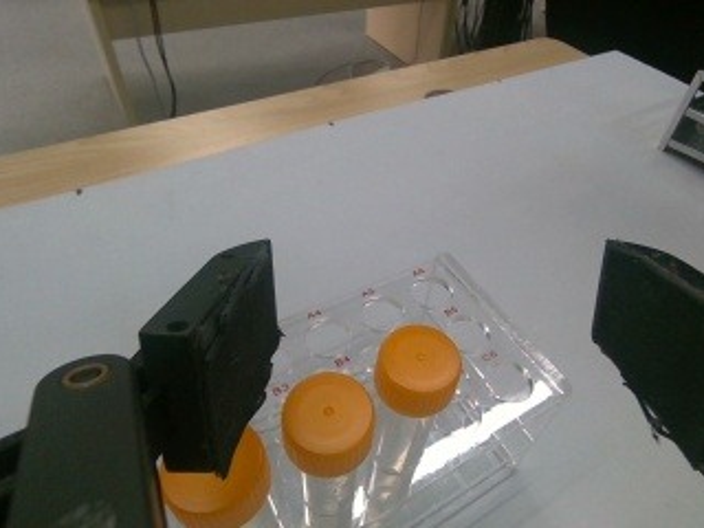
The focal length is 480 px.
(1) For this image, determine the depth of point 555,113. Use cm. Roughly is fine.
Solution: 45
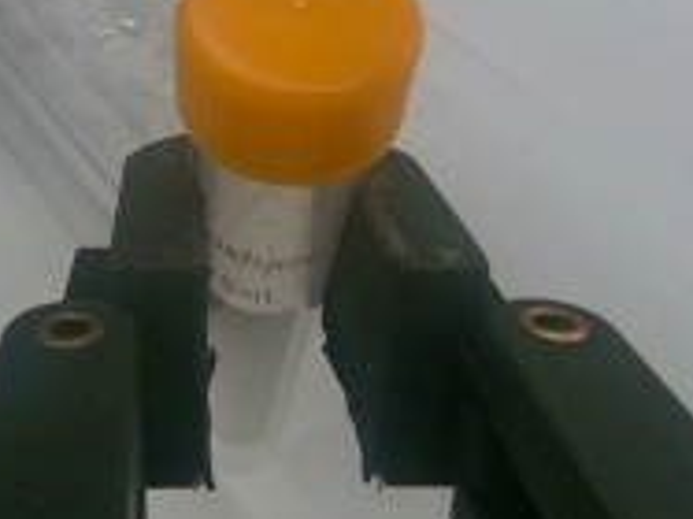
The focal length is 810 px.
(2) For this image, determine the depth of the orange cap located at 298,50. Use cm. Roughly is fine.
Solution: 6
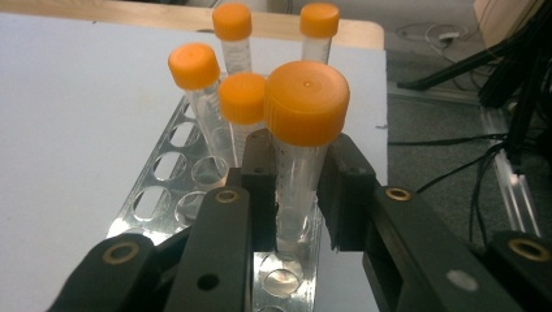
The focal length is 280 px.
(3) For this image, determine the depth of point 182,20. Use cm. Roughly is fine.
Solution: 44
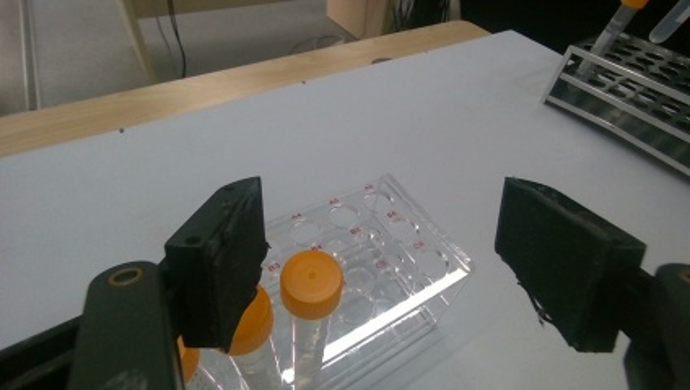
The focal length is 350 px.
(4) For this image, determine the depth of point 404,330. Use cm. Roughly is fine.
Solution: 23
